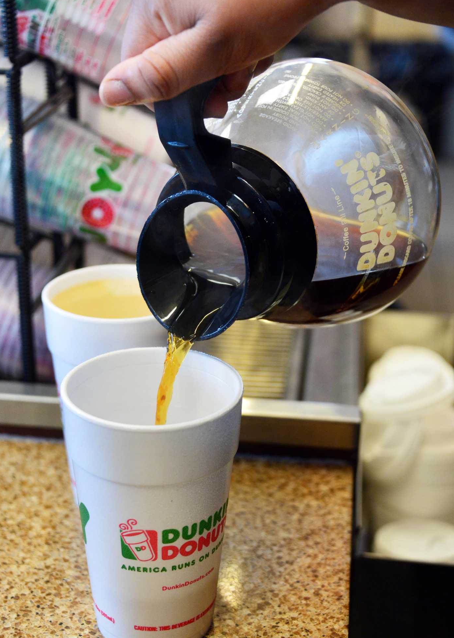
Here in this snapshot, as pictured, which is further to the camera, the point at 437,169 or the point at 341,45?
the point at 341,45

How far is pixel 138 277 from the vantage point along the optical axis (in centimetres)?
51

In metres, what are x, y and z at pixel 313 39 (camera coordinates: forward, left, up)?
(2.21, -0.27, 0.87)

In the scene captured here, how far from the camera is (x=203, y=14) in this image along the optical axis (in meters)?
0.41

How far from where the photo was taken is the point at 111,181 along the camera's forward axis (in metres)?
0.82

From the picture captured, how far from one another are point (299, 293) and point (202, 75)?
0.57 feet

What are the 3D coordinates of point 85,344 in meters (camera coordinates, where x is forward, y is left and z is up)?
(0.61, 0.12, -0.02)

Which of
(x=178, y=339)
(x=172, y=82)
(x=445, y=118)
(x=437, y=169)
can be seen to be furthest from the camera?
(x=445, y=118)

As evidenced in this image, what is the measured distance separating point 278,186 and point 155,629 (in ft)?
1.08

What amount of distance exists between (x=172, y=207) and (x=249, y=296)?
78 millimetres

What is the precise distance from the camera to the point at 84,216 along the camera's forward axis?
0.83 meters

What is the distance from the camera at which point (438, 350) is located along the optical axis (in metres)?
1.28

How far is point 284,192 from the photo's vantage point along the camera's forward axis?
48cm

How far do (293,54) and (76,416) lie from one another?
1.60 metres

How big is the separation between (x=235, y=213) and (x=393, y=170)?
165 millimetres

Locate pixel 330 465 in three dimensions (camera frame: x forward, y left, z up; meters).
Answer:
(0.77, -0.11, -0.16)

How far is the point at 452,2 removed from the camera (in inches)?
22.2

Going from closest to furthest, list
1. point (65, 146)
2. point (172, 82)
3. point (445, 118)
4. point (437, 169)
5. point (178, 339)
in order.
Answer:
1. point (172, 82)
2. point (178, 339)
3. point (437, 169)
4. point (65, 146)
5. point (445, 118)

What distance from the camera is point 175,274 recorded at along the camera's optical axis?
54 centimetres

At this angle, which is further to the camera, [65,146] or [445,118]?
[445,118]

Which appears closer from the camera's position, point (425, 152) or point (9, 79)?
point (425, 152)

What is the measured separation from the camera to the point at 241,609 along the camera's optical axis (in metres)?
0.57

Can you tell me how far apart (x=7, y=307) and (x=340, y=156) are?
521 mm
